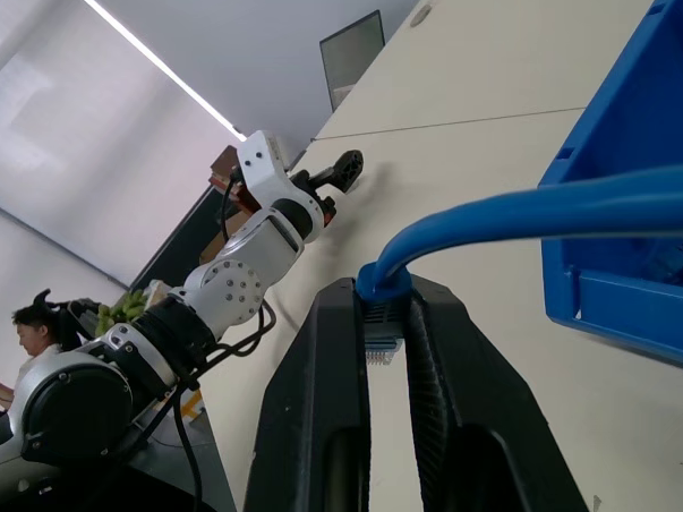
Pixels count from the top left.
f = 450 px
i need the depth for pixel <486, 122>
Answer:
40.0 centimetres
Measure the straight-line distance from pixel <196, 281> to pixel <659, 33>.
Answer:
31.7 centimetres
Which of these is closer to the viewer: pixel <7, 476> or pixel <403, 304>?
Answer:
Pixel <403, 304>
